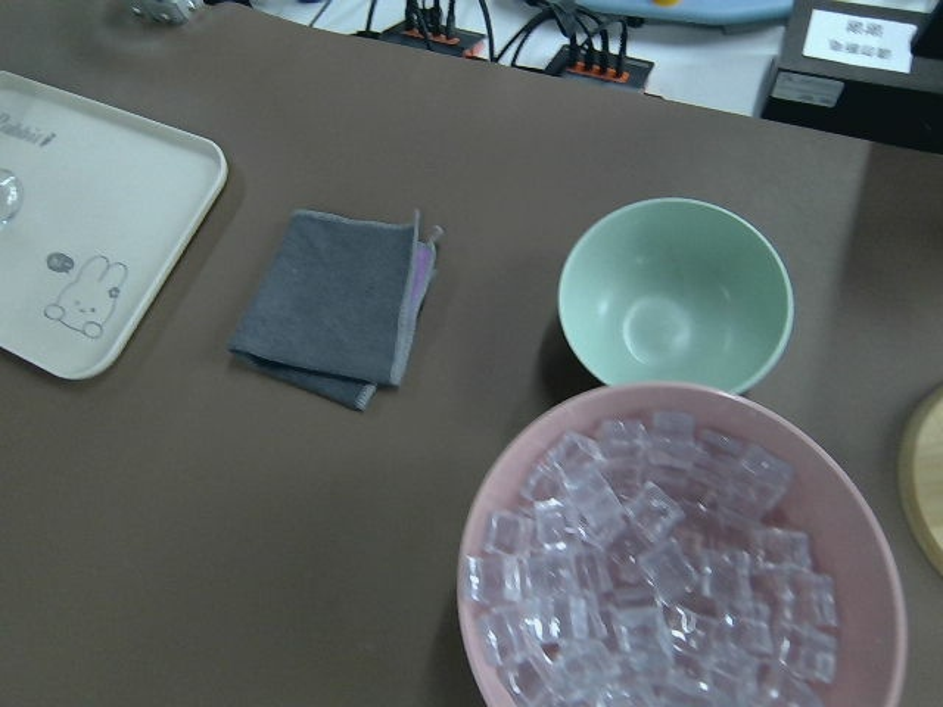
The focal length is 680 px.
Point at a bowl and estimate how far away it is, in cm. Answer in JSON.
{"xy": [675, 293], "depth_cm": 46.0}
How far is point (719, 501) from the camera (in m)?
0.373
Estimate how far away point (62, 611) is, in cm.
46.0
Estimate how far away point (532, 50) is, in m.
0.656
